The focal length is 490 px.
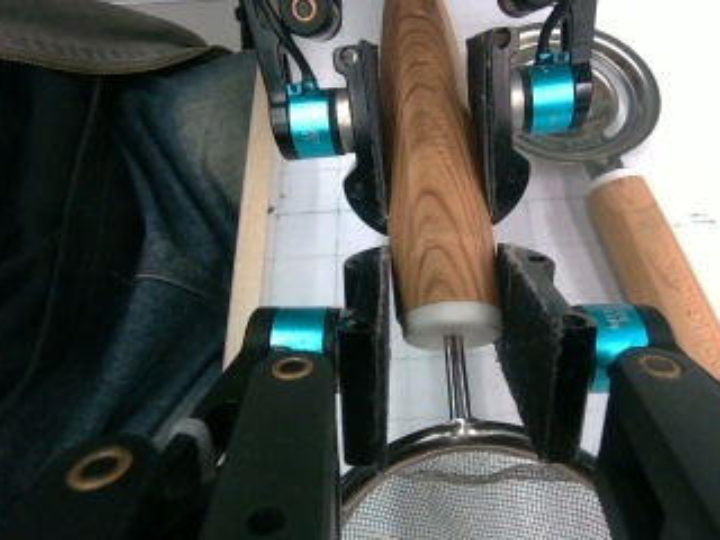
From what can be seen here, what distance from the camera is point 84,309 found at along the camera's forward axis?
246mm

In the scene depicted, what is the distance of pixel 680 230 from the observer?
6.71 inches

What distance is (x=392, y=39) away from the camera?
0.14m

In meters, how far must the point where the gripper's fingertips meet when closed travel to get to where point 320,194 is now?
0.10

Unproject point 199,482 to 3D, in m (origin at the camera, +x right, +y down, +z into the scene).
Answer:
(-0.020, 0.027, 0.063)

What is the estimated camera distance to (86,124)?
28.7 cm

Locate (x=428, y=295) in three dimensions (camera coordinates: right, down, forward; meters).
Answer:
(0.013, 0.005, 0.092)

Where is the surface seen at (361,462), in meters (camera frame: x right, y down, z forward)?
(0.000, 0.030, 0.077)

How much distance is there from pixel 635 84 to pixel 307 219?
0.14 metres

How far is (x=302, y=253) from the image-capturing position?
185mm

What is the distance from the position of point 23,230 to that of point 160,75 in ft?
0.56

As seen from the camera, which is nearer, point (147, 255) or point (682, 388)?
point (682, 388)

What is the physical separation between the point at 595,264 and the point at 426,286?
104mm

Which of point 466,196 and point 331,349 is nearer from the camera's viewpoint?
point 331,349

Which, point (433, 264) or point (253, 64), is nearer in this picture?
point (433, 264)

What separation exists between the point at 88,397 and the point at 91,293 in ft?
0.17

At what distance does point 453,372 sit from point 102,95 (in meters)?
0.32

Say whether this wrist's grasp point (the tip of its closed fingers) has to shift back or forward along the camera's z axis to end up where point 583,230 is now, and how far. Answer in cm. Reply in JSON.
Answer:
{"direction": "forward", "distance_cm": 6.4}

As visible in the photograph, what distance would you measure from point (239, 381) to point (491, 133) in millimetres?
72

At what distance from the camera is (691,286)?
14.2 centimetres

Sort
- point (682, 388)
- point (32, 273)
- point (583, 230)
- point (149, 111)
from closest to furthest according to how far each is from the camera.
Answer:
point (682, 388) < point (583, 230) < point (32, 273) < point (149, 111)

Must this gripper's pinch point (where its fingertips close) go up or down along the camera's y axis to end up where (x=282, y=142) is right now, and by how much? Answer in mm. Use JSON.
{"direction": "up", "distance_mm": 35}

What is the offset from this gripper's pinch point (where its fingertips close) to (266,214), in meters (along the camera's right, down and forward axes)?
(-0.053, -0.028, 0.085)

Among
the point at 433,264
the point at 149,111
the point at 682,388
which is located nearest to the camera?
the point at 682,388

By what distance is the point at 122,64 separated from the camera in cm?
33.8

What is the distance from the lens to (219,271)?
29.9cm

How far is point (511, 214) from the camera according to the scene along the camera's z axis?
18.2 cm
